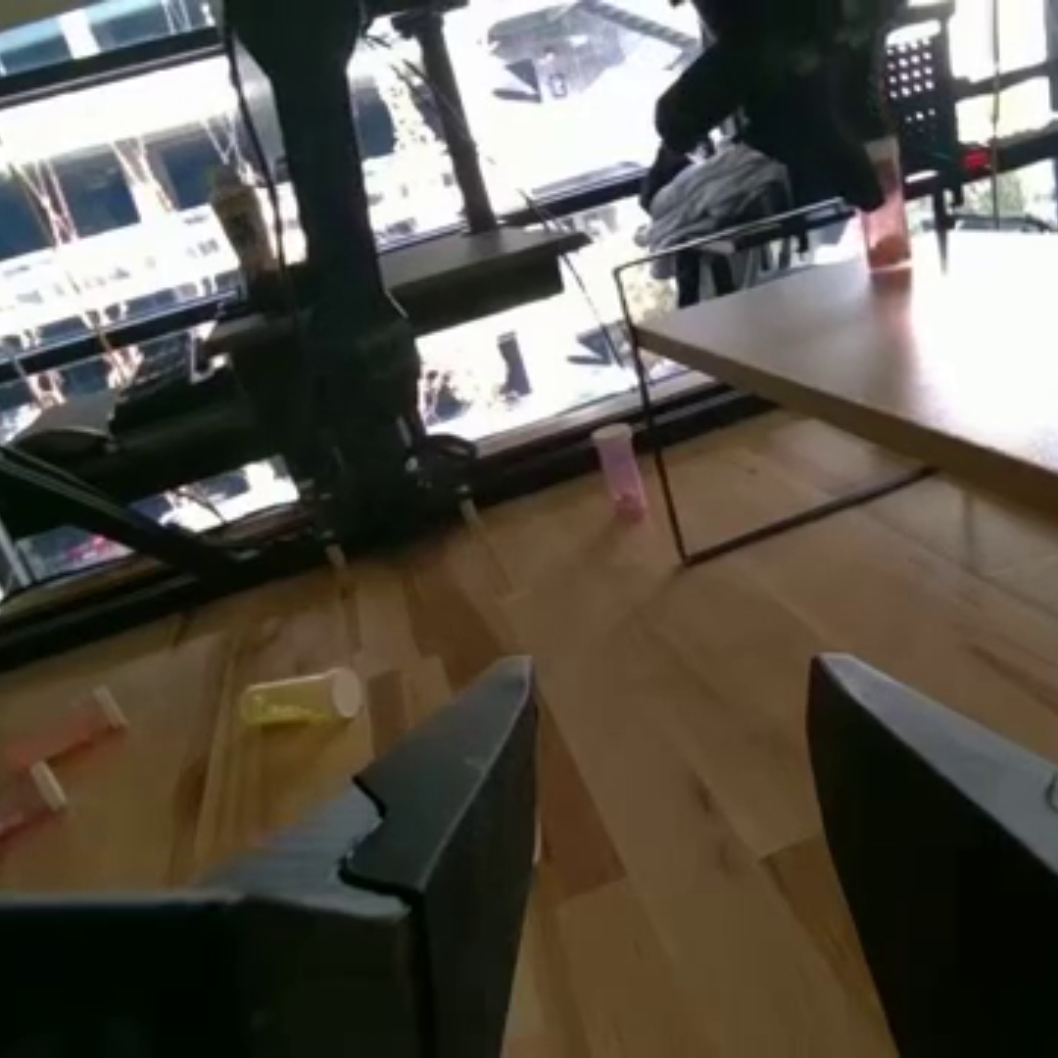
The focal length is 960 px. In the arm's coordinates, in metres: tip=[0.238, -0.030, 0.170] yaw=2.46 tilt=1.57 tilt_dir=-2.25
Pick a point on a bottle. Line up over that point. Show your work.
Bottle: pixel (883, 224)
Where the gripper would land: below the image
Gap right in the image ≈ 0.134 m
Gap up in the image ≈ 0.409 m
Image right, in the arm's axes = (cos(yaw), sin(yaw)) = (cos(2.46), sin(2.46)) = (-0.777, 0.630)
Image up, in the arm's axes = (-sin(yaw), cos(yaw)) = (-0.630, -0.777)
Move = gap right × image right + gap up × image up = 0.134 × (-0.777, 0.630) + 0.409 × (-0.630, -0.777) = (-0.362, -0.233) m
Goal = tip + move = (0.238, -0.030) + (-0.362, -0.233) = (-0.124, -0.263) m
Distance to move = √((-0.362)² + (-0.233)²) = 0.431 m
Lined up already (within 0.02 m)? 0.431 ≥ 0.02, so no
